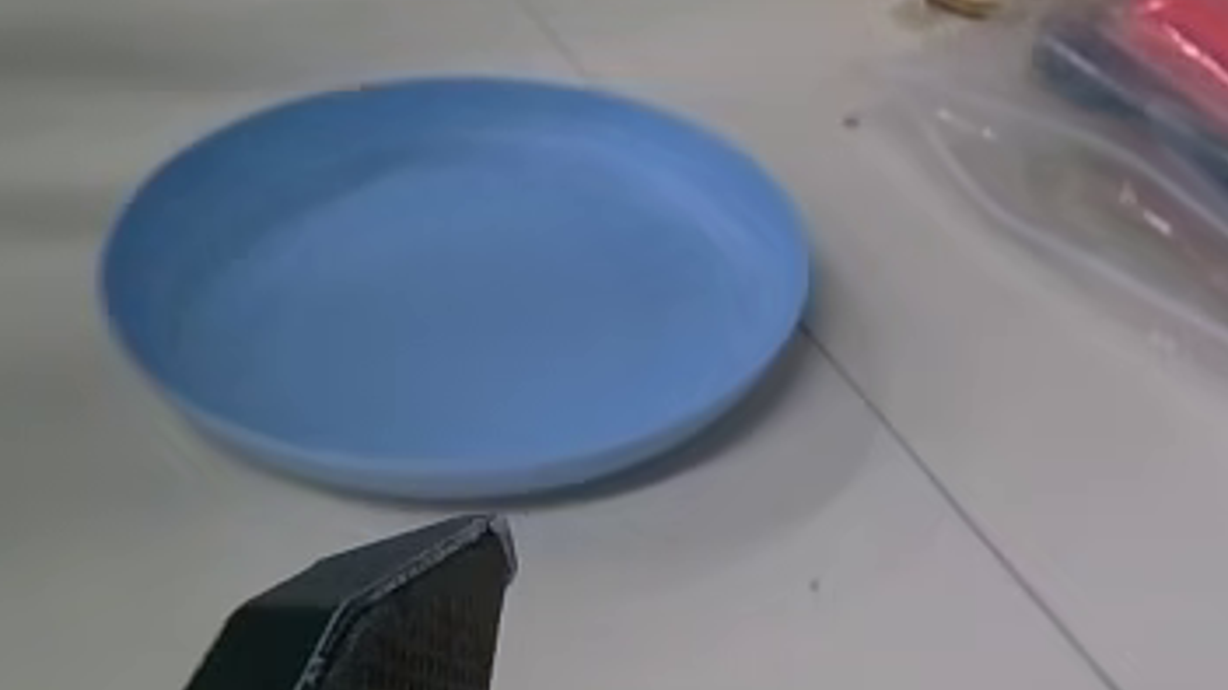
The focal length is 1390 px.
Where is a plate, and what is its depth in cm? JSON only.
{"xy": [407, 288], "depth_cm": 40.1}
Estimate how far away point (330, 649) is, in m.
0.072
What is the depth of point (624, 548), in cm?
33.4
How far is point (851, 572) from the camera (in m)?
0.339
